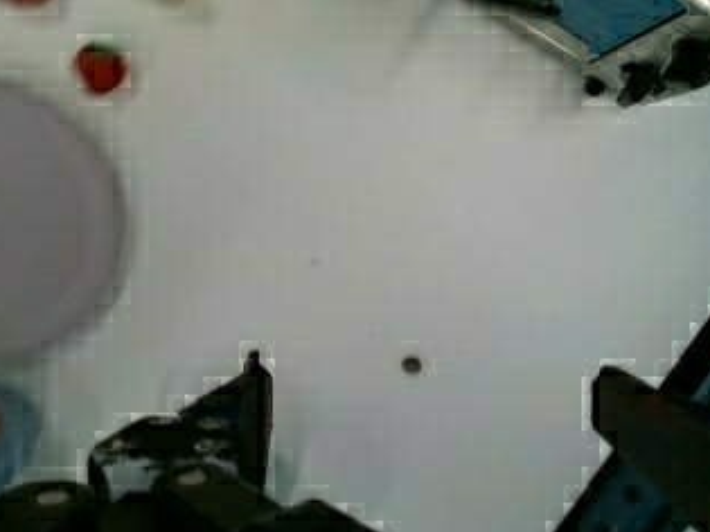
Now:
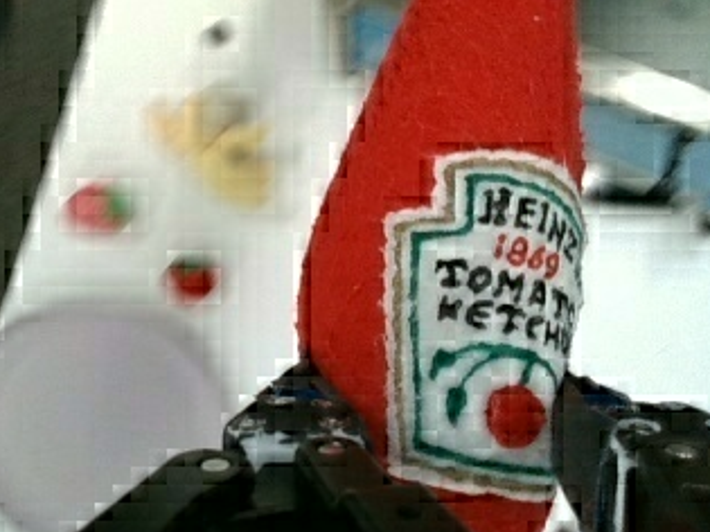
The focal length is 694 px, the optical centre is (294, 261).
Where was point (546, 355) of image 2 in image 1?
moved
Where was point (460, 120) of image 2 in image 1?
out of view
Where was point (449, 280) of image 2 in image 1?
out of view
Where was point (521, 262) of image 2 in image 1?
out of view
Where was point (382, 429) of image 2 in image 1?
moved
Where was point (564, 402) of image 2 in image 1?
on the gripper
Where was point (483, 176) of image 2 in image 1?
out of view
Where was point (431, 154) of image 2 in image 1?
out of view
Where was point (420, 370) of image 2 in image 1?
out of view
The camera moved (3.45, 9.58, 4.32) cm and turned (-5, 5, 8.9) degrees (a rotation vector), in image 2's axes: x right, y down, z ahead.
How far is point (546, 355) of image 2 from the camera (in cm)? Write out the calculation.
In image 1: it moved, so can't triangulate
Depth ≈ 14.0 cm
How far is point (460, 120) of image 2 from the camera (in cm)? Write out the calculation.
In image 1: out of view, so can't triangulate
Depth ≈ 13.9 cm
